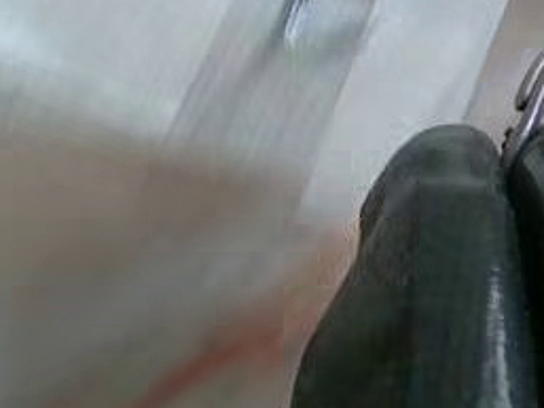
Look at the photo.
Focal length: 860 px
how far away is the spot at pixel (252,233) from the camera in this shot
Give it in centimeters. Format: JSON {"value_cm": 14.7}
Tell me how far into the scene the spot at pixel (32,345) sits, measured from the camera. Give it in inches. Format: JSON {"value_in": 5.2}
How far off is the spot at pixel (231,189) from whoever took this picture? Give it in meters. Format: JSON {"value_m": 0.139}
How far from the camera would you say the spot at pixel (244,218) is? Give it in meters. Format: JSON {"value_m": 0.144}
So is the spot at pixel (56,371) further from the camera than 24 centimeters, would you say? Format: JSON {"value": false}
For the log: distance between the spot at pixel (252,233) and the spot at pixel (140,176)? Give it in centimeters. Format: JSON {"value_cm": 2.6}
